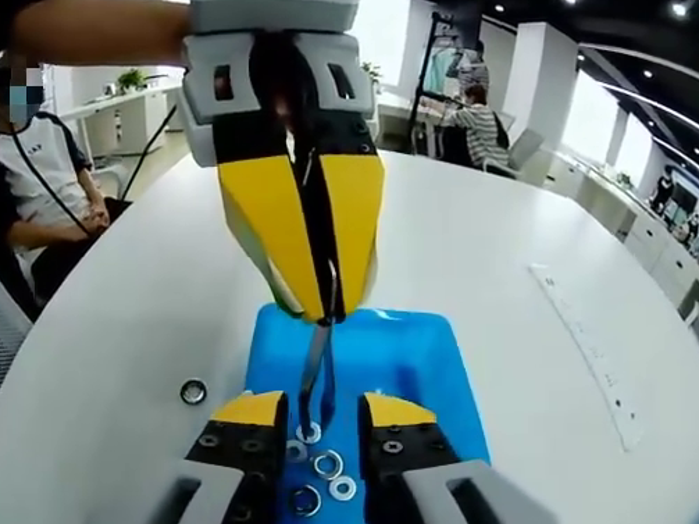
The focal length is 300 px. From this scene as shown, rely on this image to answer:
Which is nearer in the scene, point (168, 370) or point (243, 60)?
point (243, 60)

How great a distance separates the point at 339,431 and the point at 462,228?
350 millimetres

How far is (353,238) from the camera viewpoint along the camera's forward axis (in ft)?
0.266

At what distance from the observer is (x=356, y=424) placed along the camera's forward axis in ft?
0.551

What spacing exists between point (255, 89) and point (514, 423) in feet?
0.871

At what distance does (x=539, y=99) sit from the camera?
113.81 inches

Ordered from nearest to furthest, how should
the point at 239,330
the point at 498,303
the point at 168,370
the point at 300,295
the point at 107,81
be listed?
the point at 300,295 < the point at 168,370 < the point at 239,330 < the point at 498,303 < the point at 107,81

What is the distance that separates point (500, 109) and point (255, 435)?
4628mm

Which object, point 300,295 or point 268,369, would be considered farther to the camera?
point 268,369

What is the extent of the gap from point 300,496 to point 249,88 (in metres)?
0.196

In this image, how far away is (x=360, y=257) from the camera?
0.081 meters

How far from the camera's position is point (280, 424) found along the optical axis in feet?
0.271

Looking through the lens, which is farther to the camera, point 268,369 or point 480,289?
point 480,289

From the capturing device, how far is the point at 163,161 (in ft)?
7.870

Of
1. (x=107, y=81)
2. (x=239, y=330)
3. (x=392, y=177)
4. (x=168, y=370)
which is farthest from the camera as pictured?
(x=107, y=81)

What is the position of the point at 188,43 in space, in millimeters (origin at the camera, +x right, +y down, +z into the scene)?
(-67, -95, 86)

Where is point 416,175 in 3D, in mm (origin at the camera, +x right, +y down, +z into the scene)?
(141, -179, 586)

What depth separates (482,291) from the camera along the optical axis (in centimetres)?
30.8

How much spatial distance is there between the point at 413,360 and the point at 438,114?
2114 millimetres

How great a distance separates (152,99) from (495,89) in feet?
14.518

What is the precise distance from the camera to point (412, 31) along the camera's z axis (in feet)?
10.019

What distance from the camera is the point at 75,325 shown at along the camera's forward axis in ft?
0.550

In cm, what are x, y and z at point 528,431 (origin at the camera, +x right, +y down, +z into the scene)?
(14.5, 13.2, 17.2)
